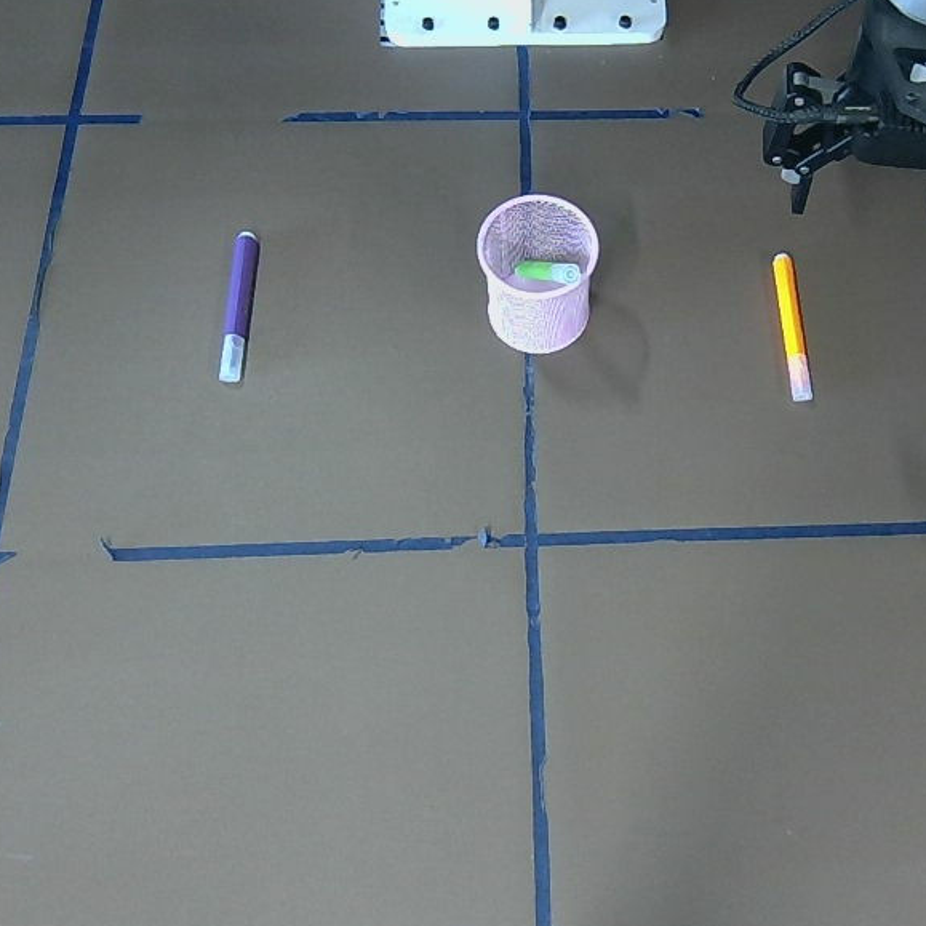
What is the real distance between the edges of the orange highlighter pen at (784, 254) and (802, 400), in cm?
13.2
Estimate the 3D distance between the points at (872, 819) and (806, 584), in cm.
16.9
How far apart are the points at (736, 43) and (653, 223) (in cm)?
21.9
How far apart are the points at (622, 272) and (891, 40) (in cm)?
40.4
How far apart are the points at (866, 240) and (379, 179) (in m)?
0.43
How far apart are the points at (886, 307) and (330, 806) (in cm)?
58.3
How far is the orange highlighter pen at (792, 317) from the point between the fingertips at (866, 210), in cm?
20.2
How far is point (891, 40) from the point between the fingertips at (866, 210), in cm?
17.5
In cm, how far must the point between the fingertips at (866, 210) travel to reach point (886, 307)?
22.5
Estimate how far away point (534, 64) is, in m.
1.01
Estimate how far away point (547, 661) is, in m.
0.80
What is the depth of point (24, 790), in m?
0.75
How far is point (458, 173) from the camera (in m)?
0.97
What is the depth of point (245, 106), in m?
0.99
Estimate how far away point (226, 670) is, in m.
0.79
